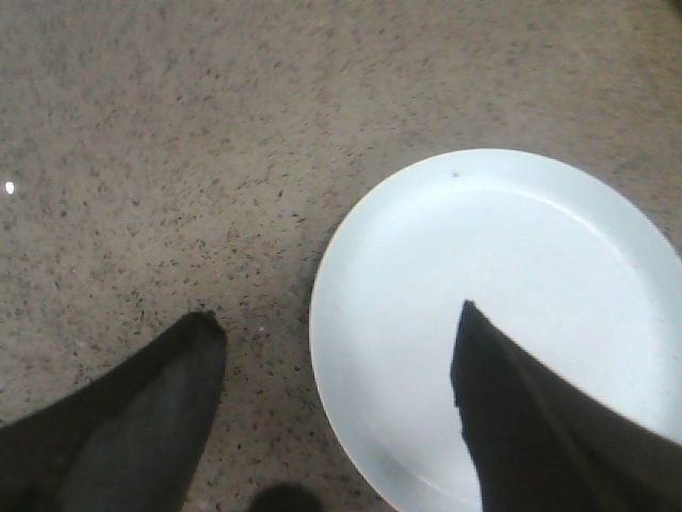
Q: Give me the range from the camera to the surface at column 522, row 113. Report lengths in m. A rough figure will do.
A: 0.31m
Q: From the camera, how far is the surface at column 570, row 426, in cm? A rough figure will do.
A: 8cm
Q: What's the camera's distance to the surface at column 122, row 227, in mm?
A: 251mm
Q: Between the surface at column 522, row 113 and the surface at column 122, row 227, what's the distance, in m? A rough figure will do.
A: 0.23m
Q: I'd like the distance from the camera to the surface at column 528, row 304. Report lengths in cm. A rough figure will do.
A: 25cm
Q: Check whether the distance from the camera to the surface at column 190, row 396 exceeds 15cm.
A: No
